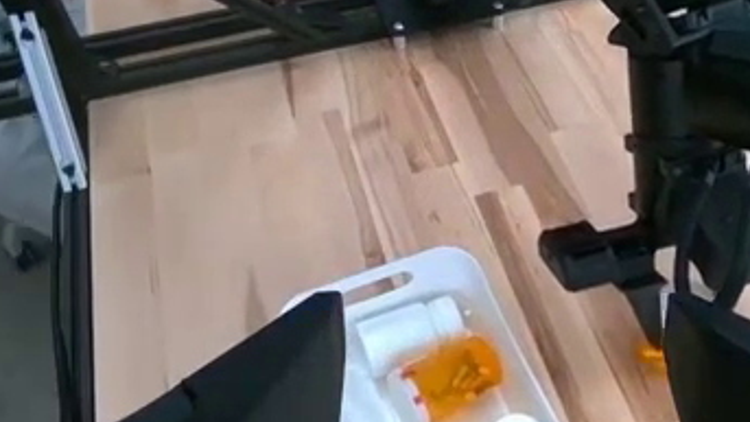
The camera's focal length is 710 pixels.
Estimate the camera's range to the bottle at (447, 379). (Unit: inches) 19.3 in
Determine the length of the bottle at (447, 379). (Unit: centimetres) 8.2 cm
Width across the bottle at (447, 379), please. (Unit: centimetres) 4.2 cm
